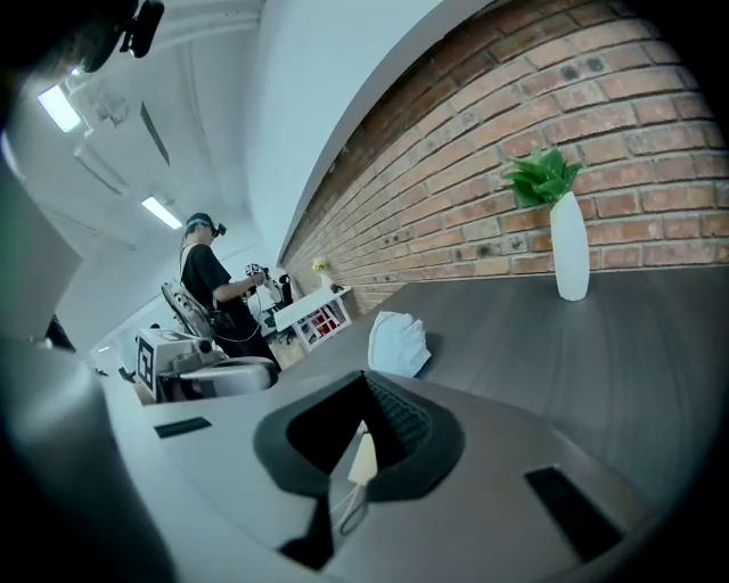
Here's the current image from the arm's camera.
The point at [292, 376] is at a depth of 0.46 metres.
The point at [231, 233] sits 3.21 metres from the camera.
The estimated depth of the point at [235, 220] from the camera is 3.25 metres.
The point at [265, 189] is at a depth of 1.56 metres.
Of the point at [334, 294] and the point at [439, 309], the one farther from the camera is the point at [334, 294].
The distance between the lens and the point at [493, 237] is 0.42 metres.
